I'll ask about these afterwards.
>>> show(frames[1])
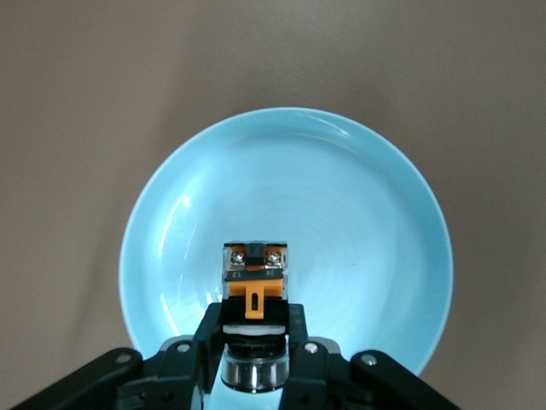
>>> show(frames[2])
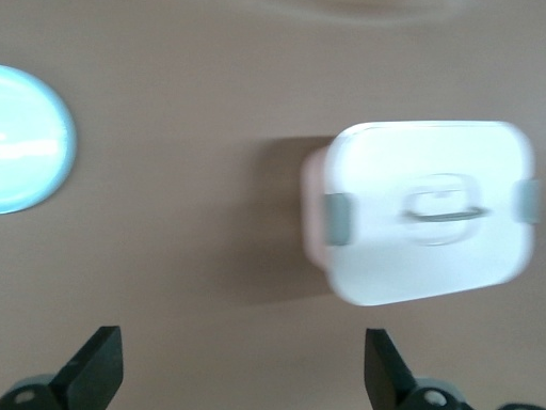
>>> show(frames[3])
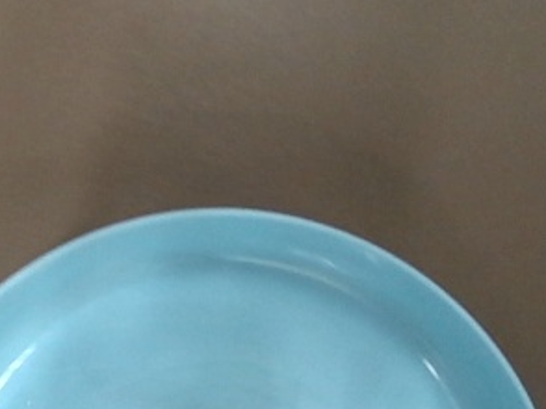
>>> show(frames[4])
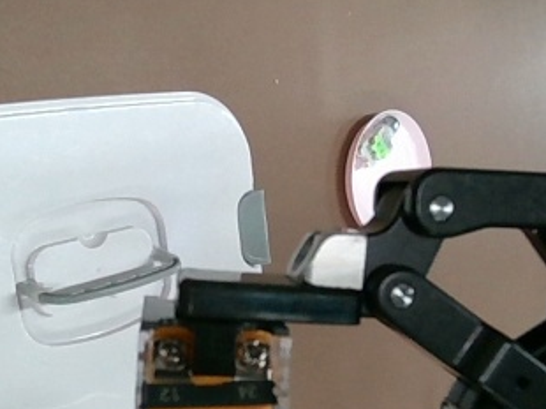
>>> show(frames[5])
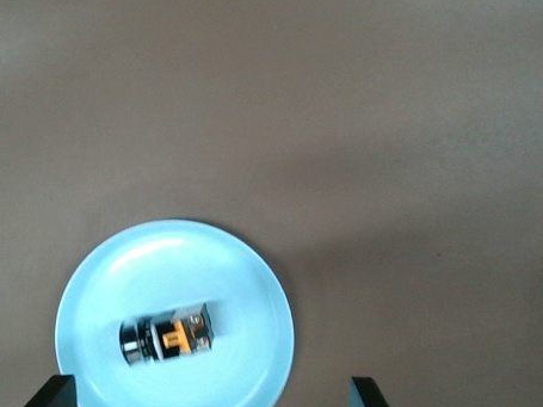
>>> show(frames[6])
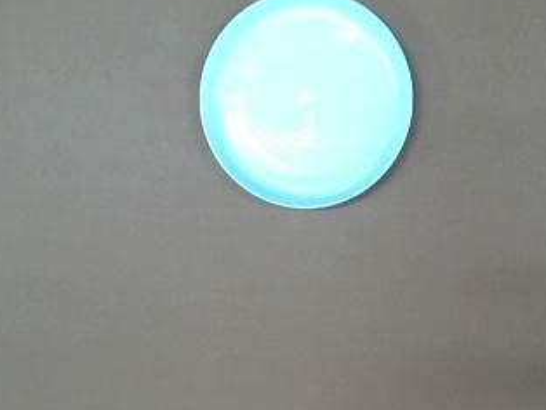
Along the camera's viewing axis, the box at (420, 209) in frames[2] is 55 cm out.
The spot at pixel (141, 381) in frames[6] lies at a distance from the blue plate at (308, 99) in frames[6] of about 31 cm.
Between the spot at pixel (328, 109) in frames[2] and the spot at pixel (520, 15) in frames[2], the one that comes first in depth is the spot at pixel (328, 109) in frames[2].
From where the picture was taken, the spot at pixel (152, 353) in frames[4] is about 14 cm away.
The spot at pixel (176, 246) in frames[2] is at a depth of 61 cm.
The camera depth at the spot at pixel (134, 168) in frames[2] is 58 cm.
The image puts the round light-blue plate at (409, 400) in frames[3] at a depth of 20 cm.
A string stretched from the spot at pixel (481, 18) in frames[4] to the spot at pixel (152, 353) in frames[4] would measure 112 cm.
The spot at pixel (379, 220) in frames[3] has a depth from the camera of 22 cm.
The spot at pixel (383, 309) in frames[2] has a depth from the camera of 73 cm.
